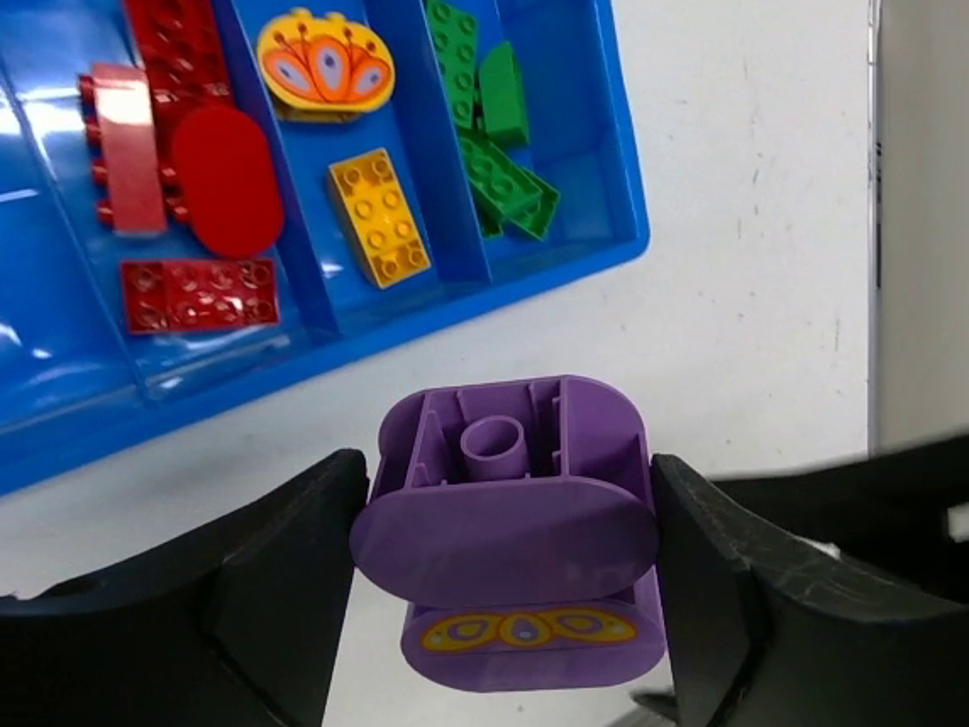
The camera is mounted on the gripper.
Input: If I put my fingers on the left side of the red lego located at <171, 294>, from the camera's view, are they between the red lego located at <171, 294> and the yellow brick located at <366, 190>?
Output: no
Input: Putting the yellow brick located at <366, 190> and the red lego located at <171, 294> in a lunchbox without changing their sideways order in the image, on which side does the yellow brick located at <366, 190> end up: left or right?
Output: right
